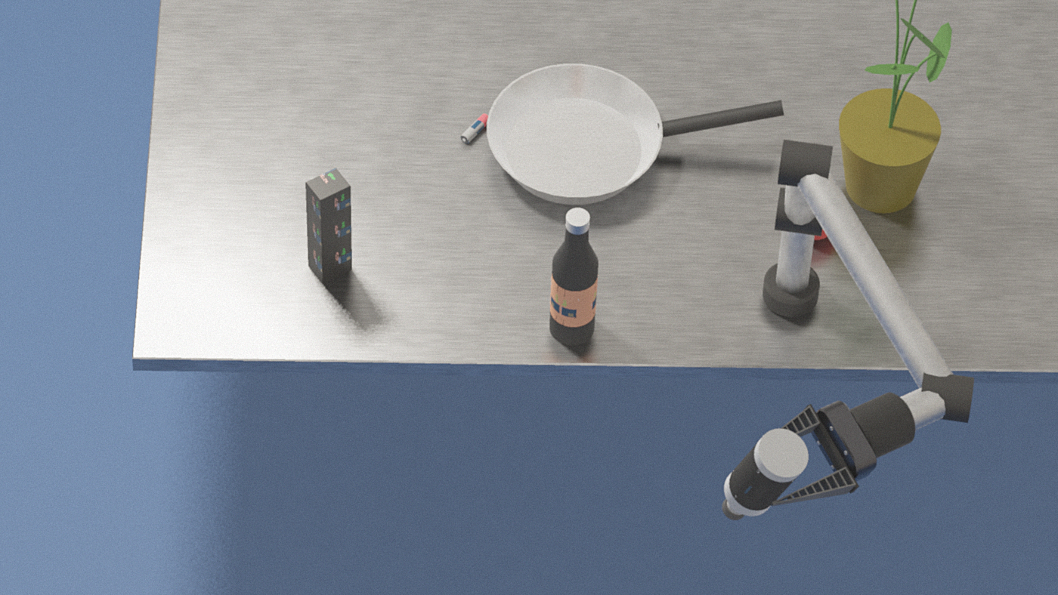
Input: What distance is the bottle @ [573, 283] from the camera at?
Output: 5.02 metres
Input: Which of point [457, 423] and the box @ [329, 225] is at the greater distance from the camera?
Output: point [457, 423]
Input: I'm trying to figure out if point [787, 272] or point [33, 373] is closer to the camera. Which?
Output: point [787, 272]
Input: If I'm looking through this camera, how far away is point [498, 174]?
Output: 5.30 metres
Input: Any idea how far the pan @ [588, 131] is from the bottle @ [573, 283]?
Output: 0.39 metres
Input: Range to point [640, 115]?
Output: 5.35 metres
Input: Measure the battery @ [474, 128] to point [457, 423], straight line.
Output: 0.77 metres
